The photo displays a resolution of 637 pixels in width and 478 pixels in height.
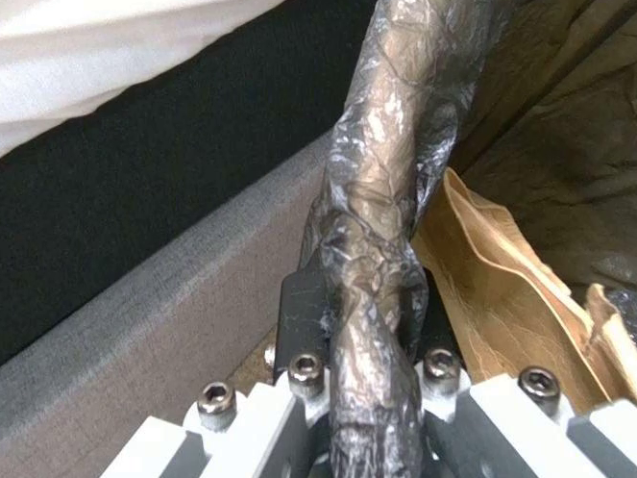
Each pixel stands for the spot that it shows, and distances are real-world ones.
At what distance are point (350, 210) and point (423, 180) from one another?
0.109 feet

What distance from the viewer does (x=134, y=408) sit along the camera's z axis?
396 millimetres

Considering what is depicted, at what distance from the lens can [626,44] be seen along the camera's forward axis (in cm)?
19.3

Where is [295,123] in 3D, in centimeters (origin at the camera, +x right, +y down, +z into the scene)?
(-2.0, -7.7, 41.4)

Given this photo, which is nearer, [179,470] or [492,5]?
[179,470]

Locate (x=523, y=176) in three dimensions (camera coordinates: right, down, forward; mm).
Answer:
(107, -24, 244)

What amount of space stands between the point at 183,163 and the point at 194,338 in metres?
0.127

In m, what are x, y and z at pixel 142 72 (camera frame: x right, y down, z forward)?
(-0.107, -0.076, 0.281)

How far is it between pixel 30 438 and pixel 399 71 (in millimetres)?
339

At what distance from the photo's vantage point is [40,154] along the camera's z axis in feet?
0.901

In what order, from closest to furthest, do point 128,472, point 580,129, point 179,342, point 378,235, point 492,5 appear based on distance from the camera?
point 128,472, point 378,235, point 492,5, point 580,129, point 179,342

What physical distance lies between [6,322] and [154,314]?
0.326ft

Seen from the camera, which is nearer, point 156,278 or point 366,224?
point 366,224

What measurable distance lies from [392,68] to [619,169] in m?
0.168

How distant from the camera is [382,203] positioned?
0.107m

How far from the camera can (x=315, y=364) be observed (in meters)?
0.100

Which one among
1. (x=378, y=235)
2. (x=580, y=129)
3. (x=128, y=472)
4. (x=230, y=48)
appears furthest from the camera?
(x=230, y=48)

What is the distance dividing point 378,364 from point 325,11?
1.037ft

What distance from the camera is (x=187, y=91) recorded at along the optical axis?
0.322 metres

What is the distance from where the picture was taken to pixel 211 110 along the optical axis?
34.4cm

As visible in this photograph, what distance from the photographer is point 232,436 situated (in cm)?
8.2

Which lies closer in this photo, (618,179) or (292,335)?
(292,335)

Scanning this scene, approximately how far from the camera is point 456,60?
12.7 centimetres
